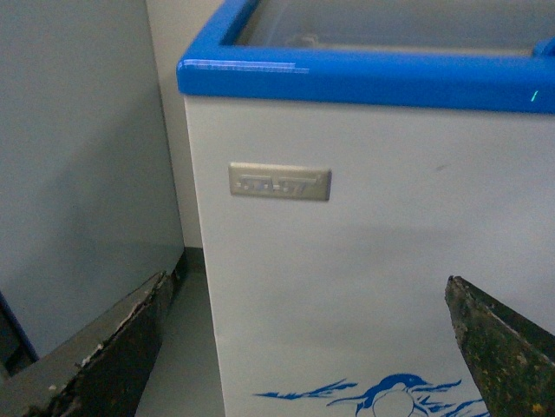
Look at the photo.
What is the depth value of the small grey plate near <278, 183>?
24.6 centimeters

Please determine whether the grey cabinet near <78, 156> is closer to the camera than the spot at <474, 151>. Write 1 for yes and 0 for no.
0

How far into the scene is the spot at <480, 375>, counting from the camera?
8.5 centimeters

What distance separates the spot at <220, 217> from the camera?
26.5 centimeters

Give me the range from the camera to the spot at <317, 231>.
26.1 centimeters

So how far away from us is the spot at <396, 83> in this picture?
20.1 centimeters

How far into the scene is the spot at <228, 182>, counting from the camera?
25.0 centimeters

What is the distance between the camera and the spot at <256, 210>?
25.9 centimeters

